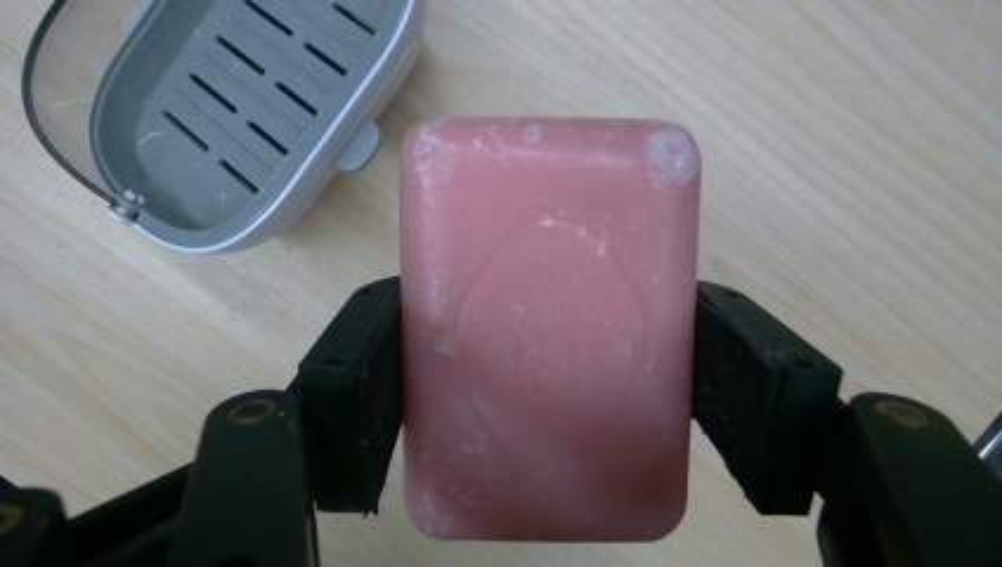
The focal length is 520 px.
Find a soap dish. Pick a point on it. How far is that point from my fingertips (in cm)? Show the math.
Where the fingertips would meet: pixel (540, 313), depth ≈ 11.2 cm
Soap dish: pixel (239, 121), depth ≈ 17.6 cm
Ahead = object depth - fingertip depth = 17.6 - 11.2 = 6.4 cm
Right of the fingertips ≈ -9.8 cm
Down from the fingertips ≈ -6.2 cm
Distance = √(ahead² + right² + down²) = √(6.4² + (-9.8)² + (-6.2)²) = 13.2 cm
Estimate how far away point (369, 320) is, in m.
0.08
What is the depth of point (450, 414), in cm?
8.5
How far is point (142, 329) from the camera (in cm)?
21.5
